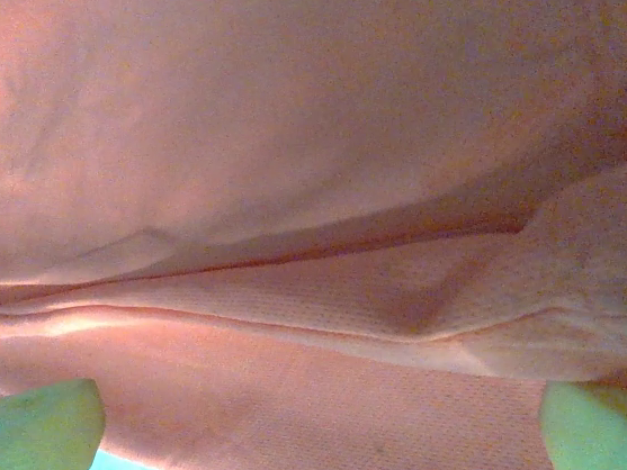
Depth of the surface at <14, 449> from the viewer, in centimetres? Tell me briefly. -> Somewhere near 6.8 cm.
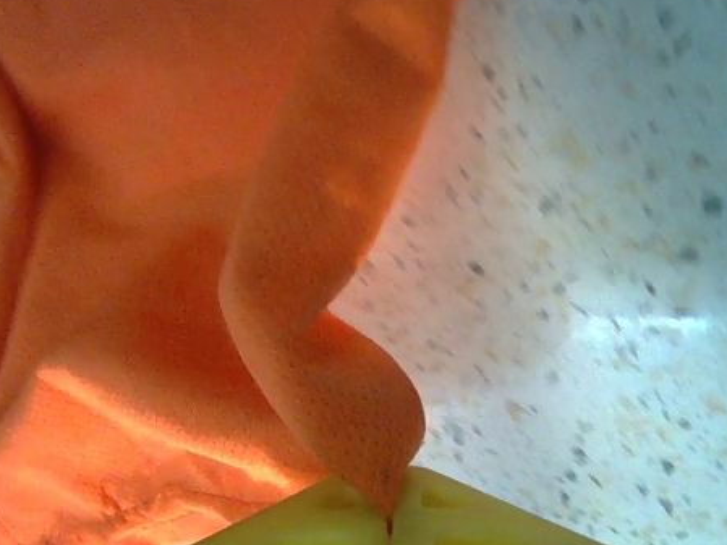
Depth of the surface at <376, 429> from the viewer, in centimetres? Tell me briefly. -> Somewhere near 8.9 cm.
